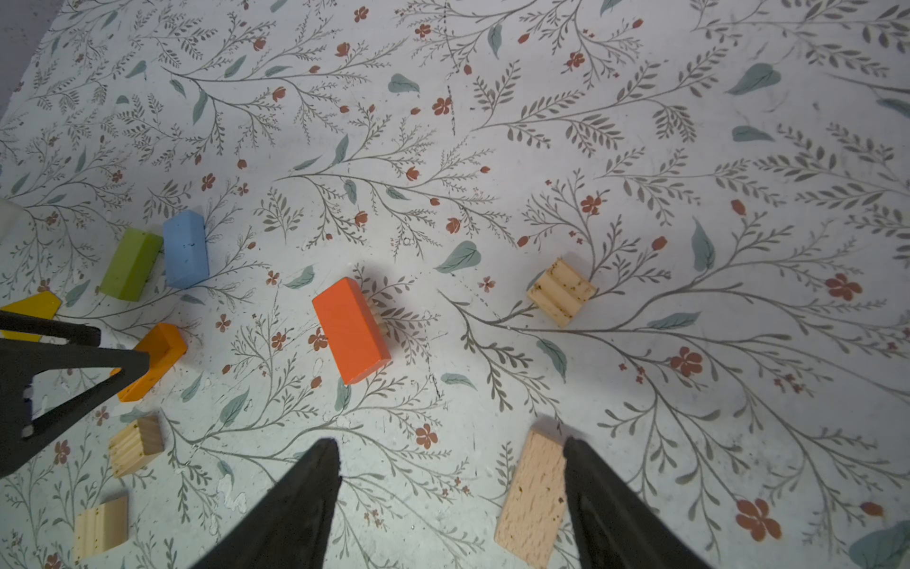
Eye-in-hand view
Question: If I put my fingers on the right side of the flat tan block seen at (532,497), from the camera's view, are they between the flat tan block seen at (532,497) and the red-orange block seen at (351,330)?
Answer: no

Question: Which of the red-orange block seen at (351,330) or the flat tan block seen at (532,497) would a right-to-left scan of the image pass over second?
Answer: the red-orange block

